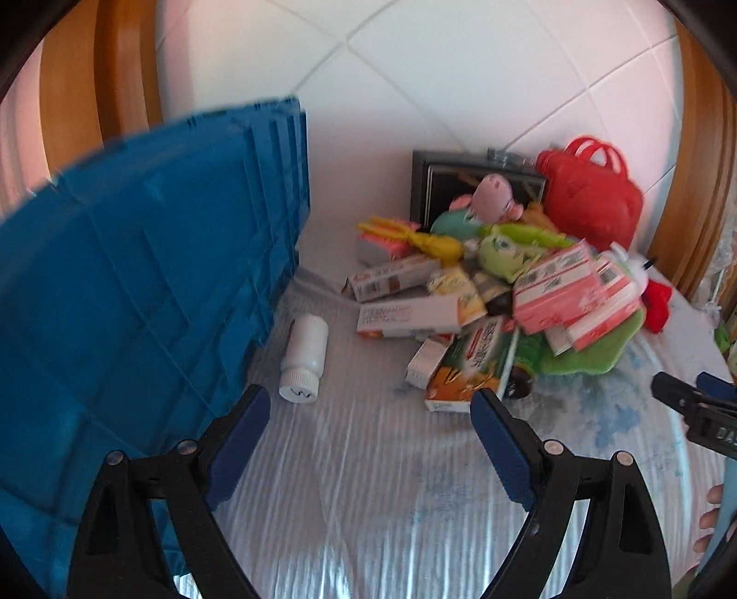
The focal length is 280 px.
Vertical direction in the photo, the black box near (429, 184) to the blue crate near (138, 299): down.
In image terms, the vertical direction the red case near (593, 194) must move to reach the white pill bottle is down.
To reach the black box near (429, 184), the red case near (593, 194) would have to move horizontally in the image, toward the left.
In terms of distance from the viewer, the black box near (429, 184) is, compared with the white pill bottle, farther.
To sit at the horizontal centre of the frame, the blue crate near (138, 299) should move right.
Moving the red case near (593, 194) over to the white pill bottle requires a horizontal shift in the frame to the left.
toward the blue crate near (138, 299), the camera-relative depth direction for the black box near (429, 184): closer
